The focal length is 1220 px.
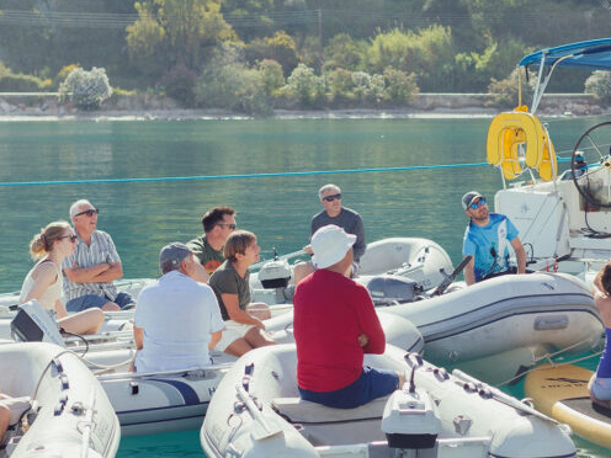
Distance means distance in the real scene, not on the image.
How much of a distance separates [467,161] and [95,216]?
1112 inches

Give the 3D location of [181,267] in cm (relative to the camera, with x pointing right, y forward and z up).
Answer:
(-83, 840, -26)

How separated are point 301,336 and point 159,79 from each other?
239ft

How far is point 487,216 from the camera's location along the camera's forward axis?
11.0 meters

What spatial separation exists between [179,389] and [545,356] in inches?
122

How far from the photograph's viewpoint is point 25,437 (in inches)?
259

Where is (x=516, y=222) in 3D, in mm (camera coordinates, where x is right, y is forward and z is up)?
(2381, 13655, 74)

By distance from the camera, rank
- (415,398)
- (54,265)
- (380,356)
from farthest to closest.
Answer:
(54,265) → (380,356) → (415,398)

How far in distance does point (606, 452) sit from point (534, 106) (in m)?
6.81

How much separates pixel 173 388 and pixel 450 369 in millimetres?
2500

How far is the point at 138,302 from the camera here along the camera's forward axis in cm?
866

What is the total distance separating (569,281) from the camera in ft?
32.1

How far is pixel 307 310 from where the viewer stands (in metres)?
7.03

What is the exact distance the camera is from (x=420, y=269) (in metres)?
12.5

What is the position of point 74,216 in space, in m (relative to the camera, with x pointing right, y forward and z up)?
(-1.88, 10.20, 0.11)

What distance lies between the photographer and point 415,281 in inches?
480

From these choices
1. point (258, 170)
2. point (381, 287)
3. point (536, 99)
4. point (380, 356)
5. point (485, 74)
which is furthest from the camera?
point (485, 74)

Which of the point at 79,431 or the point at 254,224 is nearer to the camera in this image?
the point at 79,431

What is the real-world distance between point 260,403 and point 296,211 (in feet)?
59.0

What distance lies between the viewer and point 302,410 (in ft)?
23.9

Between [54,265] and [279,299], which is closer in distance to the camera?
[54,265]

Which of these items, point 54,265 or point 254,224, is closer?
point 54,265

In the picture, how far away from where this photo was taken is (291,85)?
72.3 meters
